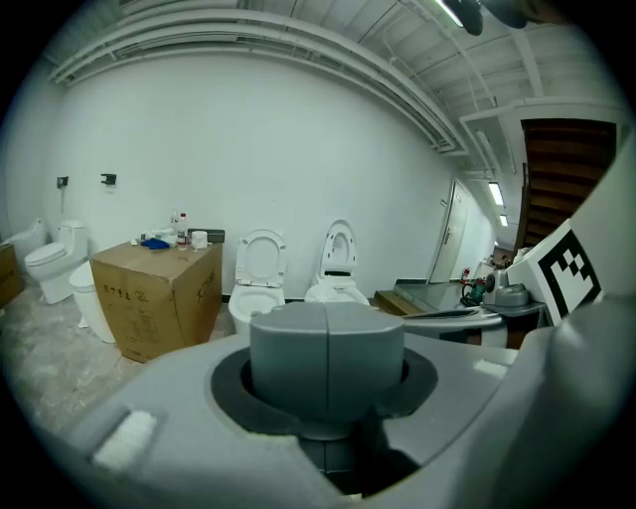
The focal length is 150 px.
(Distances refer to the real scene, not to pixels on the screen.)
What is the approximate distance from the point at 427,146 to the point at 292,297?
283.1cm

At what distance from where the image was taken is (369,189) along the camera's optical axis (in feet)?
5.062

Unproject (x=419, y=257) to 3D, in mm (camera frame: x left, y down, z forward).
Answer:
(-1601, 90, 2173)

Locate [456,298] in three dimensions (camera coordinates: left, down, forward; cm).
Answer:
(-239.9, 82.1, 205.5)

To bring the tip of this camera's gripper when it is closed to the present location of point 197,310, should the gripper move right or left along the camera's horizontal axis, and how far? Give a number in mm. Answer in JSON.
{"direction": "left", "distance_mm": 713}

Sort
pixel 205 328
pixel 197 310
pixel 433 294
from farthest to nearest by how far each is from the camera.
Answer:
pixel 433 294 > pixel 205 328 > pixel 197 310

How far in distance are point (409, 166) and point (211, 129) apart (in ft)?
7.381

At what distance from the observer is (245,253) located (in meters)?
0.980

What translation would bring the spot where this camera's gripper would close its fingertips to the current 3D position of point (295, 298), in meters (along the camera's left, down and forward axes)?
(0.283, 0.451, 1.464)

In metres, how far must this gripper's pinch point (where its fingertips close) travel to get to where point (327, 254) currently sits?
1.204

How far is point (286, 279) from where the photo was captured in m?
1.482

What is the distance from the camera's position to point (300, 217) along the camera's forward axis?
53.74 inches

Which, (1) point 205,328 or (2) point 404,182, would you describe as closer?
(1) point 205,328

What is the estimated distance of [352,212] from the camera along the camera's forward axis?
1538 mm

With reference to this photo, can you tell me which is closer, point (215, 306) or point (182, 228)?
point (182, 228)

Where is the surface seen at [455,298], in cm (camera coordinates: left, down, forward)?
(-235.4, 81.2, 204.0)

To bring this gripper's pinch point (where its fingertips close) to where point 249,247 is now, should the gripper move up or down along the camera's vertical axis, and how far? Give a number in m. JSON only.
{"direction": "up", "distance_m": 0.092}

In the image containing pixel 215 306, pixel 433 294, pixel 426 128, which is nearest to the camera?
pixel 215 306

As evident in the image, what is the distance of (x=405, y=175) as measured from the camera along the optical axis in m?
1.677

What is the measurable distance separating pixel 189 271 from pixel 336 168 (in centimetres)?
143.8

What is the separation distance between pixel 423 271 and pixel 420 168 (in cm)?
169.1

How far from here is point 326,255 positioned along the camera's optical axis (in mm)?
1307

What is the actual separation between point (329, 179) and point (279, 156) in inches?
19.96

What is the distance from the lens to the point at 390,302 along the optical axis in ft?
5.772

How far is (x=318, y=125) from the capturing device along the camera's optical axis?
3.869ft

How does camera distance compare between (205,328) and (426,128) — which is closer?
(205,328)

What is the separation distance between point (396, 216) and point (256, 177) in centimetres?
163.7
